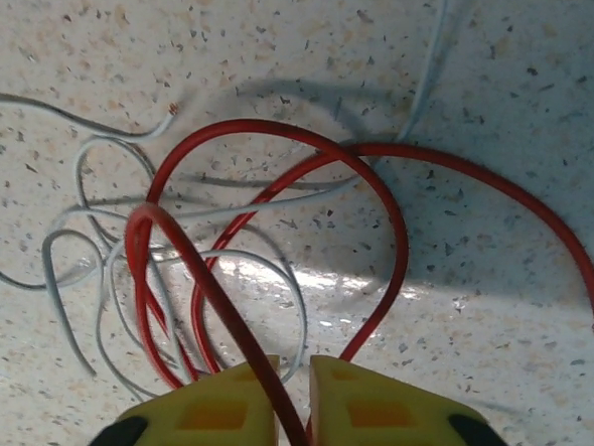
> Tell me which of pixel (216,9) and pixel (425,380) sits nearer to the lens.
Pixel (216,9).
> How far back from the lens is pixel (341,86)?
0.099m.
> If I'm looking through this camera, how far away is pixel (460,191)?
0.102m.
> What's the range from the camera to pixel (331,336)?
0.124m.
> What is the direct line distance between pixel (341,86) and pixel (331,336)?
0.074m.
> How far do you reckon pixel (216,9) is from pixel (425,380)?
0.121m.
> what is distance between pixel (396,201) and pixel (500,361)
0.059m.
